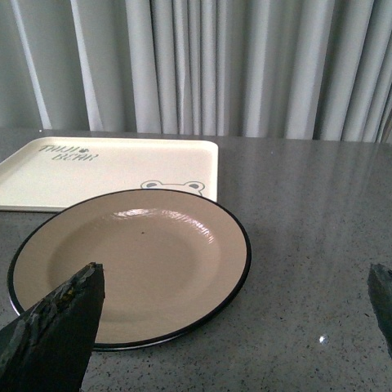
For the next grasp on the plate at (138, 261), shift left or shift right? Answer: left
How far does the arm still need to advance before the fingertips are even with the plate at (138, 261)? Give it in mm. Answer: 179mm
